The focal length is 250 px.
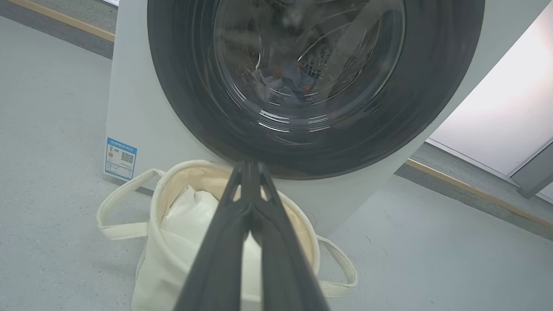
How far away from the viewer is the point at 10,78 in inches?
27.92

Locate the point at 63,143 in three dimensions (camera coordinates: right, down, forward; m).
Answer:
(-0.577, -0.030, 0.632)

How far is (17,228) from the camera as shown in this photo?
1.489 ft

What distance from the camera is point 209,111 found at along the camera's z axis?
0.435 metres

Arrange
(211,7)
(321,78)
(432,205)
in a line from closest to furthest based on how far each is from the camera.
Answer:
(211,7) → (321,78) → (432,205)

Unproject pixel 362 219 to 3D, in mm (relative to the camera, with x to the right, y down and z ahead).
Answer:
(304, 226, 941)

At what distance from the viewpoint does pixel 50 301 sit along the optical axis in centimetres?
40.1

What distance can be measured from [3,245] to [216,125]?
0.461 meters

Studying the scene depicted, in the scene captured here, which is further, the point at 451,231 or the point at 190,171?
the point at 451,231

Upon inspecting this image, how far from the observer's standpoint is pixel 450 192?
55.20 inches

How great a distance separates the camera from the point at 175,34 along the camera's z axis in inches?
14.07

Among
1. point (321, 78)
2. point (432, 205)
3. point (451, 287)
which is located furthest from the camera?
point (432, 205)

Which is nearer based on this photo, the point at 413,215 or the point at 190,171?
the point at 190,171

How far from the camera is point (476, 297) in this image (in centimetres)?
88.9

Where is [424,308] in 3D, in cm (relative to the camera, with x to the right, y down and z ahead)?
(42.3, 43.7, 76.5)

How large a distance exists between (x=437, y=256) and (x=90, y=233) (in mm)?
1091

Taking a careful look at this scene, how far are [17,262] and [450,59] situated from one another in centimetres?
79.8

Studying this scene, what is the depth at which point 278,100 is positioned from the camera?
0.537 meters

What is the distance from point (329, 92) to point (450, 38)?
207 millimetres

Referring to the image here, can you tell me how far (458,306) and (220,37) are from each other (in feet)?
3.357

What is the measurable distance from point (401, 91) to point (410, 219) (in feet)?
2.656

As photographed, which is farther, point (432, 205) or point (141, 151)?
point (432, 205)

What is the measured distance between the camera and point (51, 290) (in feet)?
1.356
